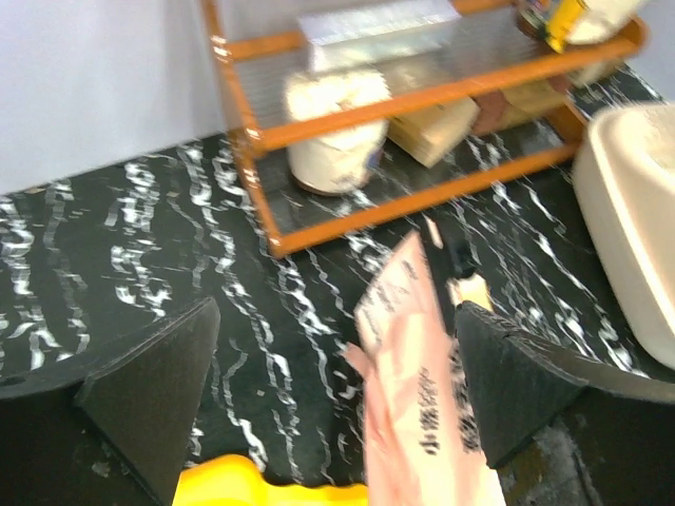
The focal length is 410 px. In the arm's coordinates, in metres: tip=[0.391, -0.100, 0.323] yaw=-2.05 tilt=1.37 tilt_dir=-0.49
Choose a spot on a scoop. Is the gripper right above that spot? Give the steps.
Scoop: at (253, 489)
Where the gripper would land: (314, 422)
Error right in the image ≈ -0.051 m
Error up in the image ≈ -0.060 m
Image right, in the arm's axes = (cos(yaw), sin(yaw)) = (cos(-2.05), sin(-2.05)) = (-0.461, -0.887)
Image up, in the arm's axes = (-sin(yaw), cos(yaw)) = (0.887, -0.461)
Move = error right * image right + error up * image up = -0.051 * (-0.461, -0.887) + (-0.060) * (0.887, -0.461) = (-0.030, 0.073) m
Goal = tip + move = (0.391, -0.100) + (-0.030, 0.073) = (0.361, -0.027) m
Length of the move = sqrt((-0.030)^2 + 0.073^2) = 0.079 m
Lined up (within 0.02 m)? 0.079 >= 0.02, so no
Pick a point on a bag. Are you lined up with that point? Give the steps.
Bag: at (417, 421)
Where the gripper would land: (314, 422)
Error right in the image ≈ 0.074 m
Error up in the image ≈ -0.013 m
Image right, in the arm's axes = (cos(yaw), sin(yaw)) = (cos(-2.05), sin(-2.05)) = (-0.461, -0.887)
Image up, in the arm's axes = (-sin(yaw), cos(yaw)) = (0.887, -0.461)
Move = error right * image right + error up * image up = 0.074 * (-0.461, -0.887) + (-0.013) * (0.887, -0.461) = (-0.046, -0.060) m
Goal = tip + move = (0.391, -0.100) + (-0.046, -0.060) = (0.345, -0.160) m
Length of the move = sqrt((-0.046)^2 + (-0.060)^2) = 0.076 m
Lined up (within 0.02 m)? 0.076 >= 0.02, so no
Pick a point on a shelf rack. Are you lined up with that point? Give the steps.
Shelf rack: at (442, 95)
Where the gripper would land: (314, 422)
Error right in the image ≈ 0.116 m
Error up in the image ≈ 0.297 m
Image right, in the arm's axes = (cos(yaw), sin(yaw)) = (cos(-2.05), sin(-2.05)) = (-0.461, -0.887)
Image up, in the arm's axes = (-sin(yaw), cos(yaw)) = (0.887, -0.461)
Move = error right * image right + error up * image up = 0.116 * (-0.461, -0.887) + 0.297 * (0.887, -0.461) = (0.210, -0.240) m
Goal = tip + move = (0.391, -0.100) + (0.210, -0.240) = (0.601, -0.340) m
Length of the move = sqrt(0.210^2 + (-0.240)^2) = 0.319 m
Lined up (within 0.02 m)? 0.319 >= 0.02, so no
